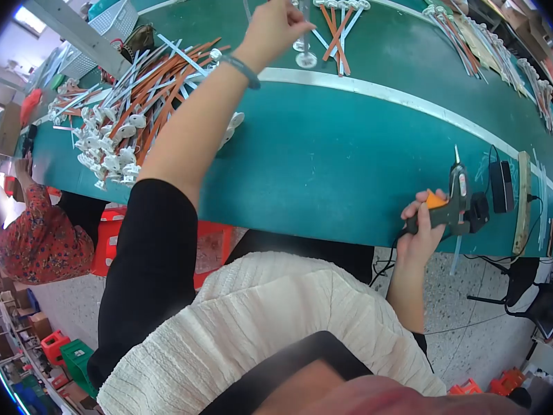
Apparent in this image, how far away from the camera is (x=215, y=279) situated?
0.197m

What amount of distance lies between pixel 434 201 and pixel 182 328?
1.174 ft

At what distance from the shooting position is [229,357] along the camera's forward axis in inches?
5.19

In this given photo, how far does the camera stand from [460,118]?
12.93 inches

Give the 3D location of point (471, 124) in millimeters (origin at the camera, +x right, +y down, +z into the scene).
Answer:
(493, -210, 334)

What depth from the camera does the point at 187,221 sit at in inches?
9.88

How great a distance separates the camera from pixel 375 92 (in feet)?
1.190

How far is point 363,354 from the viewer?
0.174 m

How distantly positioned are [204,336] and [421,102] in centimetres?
55.6

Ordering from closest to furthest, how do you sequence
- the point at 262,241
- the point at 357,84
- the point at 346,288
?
the point at 346,288 < the point at 357,84 < the point at 262,241

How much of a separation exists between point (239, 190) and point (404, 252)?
31.8 cm

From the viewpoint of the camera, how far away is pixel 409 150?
35.6 centimetres

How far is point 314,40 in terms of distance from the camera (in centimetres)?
38.6

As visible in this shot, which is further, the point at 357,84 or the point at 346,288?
the point at 357,84

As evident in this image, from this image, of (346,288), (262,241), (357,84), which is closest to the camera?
(346,288)

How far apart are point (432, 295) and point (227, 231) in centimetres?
123.1

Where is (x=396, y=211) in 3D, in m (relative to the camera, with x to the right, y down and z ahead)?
(0.227, 0.008, 0.357)

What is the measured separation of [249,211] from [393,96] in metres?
0.390

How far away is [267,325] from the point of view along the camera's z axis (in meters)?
0.181

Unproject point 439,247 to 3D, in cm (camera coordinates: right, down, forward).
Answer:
(27.7, 6.9, 27.8)

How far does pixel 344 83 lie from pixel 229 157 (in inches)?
11.15
